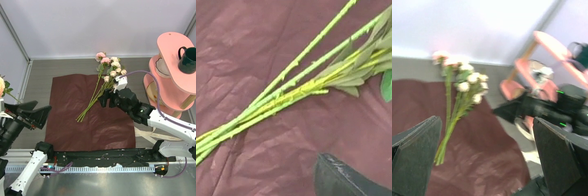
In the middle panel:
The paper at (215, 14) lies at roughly 41.2 centimeters from the camera.
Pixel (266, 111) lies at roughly 35.5 centimeters from the camera.
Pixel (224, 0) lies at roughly 41.5 centimeters from the camera.
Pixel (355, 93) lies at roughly 34.2 centimeters from the camera.
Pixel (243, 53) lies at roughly 39.1 centimeters from the camera.
